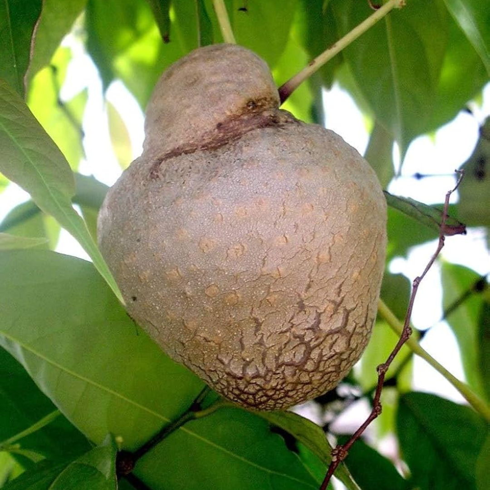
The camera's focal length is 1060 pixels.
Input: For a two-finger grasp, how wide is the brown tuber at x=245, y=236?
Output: 75 mm
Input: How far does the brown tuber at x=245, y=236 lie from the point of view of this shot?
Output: 272 mm
